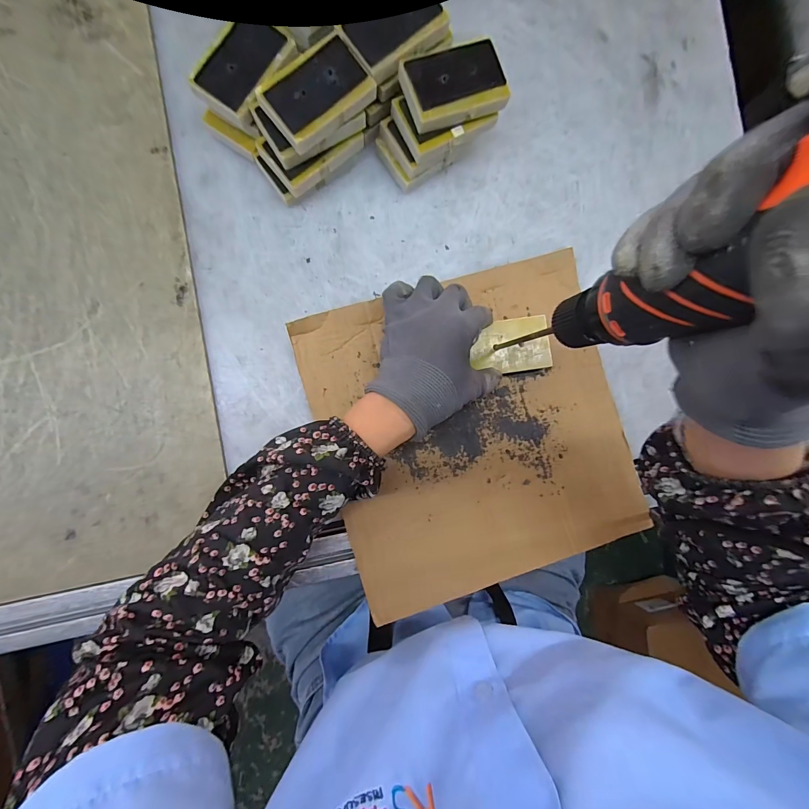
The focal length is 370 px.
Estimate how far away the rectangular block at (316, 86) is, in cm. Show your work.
Edges: (275, 125), (358, 61)
Real size ≈ 8.2 cm
Size in pixels = √((358 - 275)² + (125 - 61)²) = 105 px
Depth = focal length × real size / size in pixels = 370 × 8.2 / 105 = 28.9 cm
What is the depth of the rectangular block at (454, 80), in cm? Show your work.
Edges: (406, 101), (503, 71)
Real size ≈ 8.3 cm
Size in pixels = √((503 - 406)² + (101 - 71)²) = 102 px
Depth = focal length × real size / size in pixels = 370 × 8.3 / 102 = 30.1 cm
